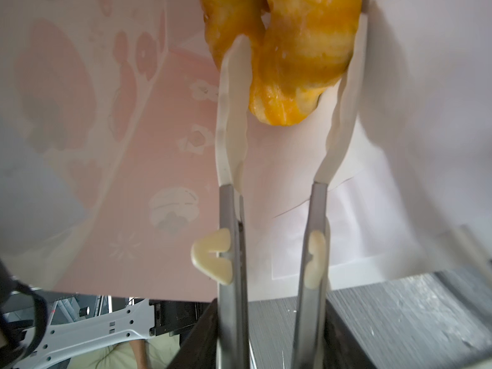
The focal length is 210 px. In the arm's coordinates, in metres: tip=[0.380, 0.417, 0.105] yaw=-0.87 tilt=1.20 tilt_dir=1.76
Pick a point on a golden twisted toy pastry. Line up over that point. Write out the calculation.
Golden twisted toy pastry: at (292, 68)
Going straight down, the gripper lands at: (391, 275)
Error right in the picture ~ -0.014 m
Error up in the picture ~ 0.112 m
Picture right, in the arm's axes = (cos(yaw), sin(yaw)) = (cos(-0.87), sin(-0.87)) = (0.645, -0.764)
Picture up, in the arm's axes = (-sin(yaw), cos(yaw)) = (0.764, 0.645)
Move = error right * picture right + error up * picture up = -0.014 * (0.645, -0.764) + 0.112 * (0.764, 0.645) = (0.077, 0.083) m
Goal = tip + move = (0.380, 0.417) + (0.077, 0.083) = (0.457, 0.500) m
Distance to move = sqrt(0.077**2 + 0.083**2) = 0.113 m
Lined up already (within 0.02 m)? 0.113 >= 0.02, so no
